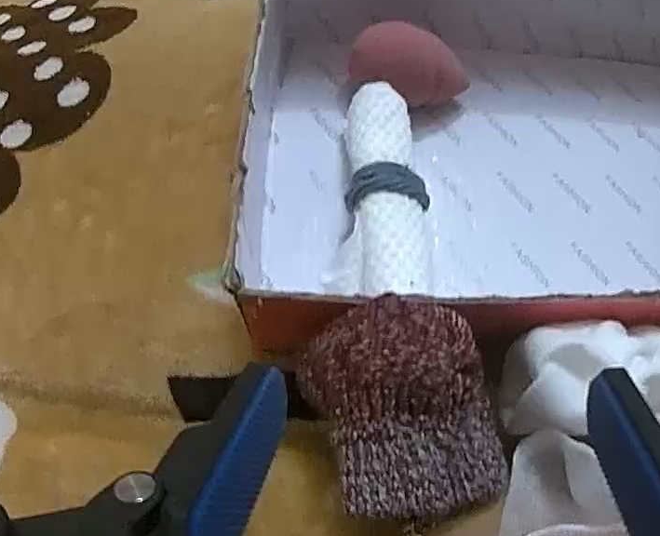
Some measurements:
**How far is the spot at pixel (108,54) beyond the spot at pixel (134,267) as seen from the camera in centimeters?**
It's 7 cm deeper.

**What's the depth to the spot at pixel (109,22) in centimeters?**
I'd say 32 cm.

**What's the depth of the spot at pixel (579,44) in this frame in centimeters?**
The depth is 27 cm.

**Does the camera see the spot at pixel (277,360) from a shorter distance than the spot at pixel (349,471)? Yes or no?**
no

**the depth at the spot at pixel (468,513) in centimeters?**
About 14 cm.

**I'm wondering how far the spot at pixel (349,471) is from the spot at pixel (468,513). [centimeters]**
It's about 3 cm.

